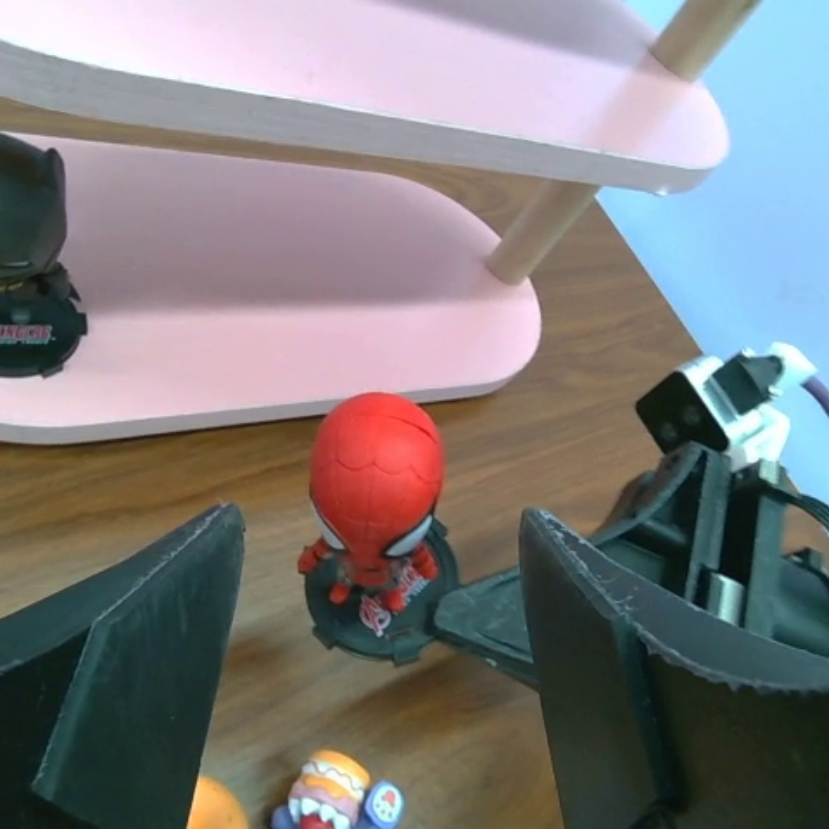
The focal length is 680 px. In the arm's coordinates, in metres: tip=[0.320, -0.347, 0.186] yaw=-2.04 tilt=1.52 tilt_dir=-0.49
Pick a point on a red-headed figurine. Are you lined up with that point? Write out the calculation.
Red-headed figurine: at (377, 465)
Where the gripper would land if lowered straight down: (215, 719)
Error right in the picture ≈ -0.001 m
Error up in the picture ≈ 0.017 m
Picture right, in the arm's axes = (cos(yaw), sin(yaw)) = (cos(-2.04), sin(-2.04)) = (-0.452, -0.892)
Picture up, in the arm's axes = (-sin(yaw), cos(yaw)) = (0.892, -0.452)
Move = error right × picture right + error up × picture up = -0.001 × (-0.452, -0.892) + 0.017 × (0.892, -0.452) = (0.016, -0.007) m
New position = tip + move = (0.320, -0.347) + (0.016, -0.007) = (0.336, -0.354) m
Distance to move = √(0.016² + (-0.007)²) = 0.017 m
Lined up (within 0.02 m)? 0.017 < 0.02, so yes
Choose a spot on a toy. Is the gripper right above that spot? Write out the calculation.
Toy: at (334, 795)
Where the gripper would land if lowered straight down: (215, 719)
Error right in the picture ≈ 0.040 m
Error up in the picture ≈ -0.030 m
Picture right, in the arm's axes = (cos(yaw), sin(yaw)) = (cos(-2.04), sin(-2.04)) = (-0.452, -0.892)
Picture up, in the arm's axes = (-sin(yaw), cos(yaw)) = (0.892, -0.452)
Move = error right × picture right + error up × picture up = 0.040 × (-0.452, -0.892) + (-0.030) × (0.892, -0.452) = (-0.045, -0.022) m
New position = tip + move = (0.320, -0.347) + (-0.045, -0.022) = (0.275, -0.369) m
Distance to move = √((-0.045)² + (-0.022)²) = 0.050 m
Lined up (within 0.02 m)? 0.050 ≥ 0.02, so no
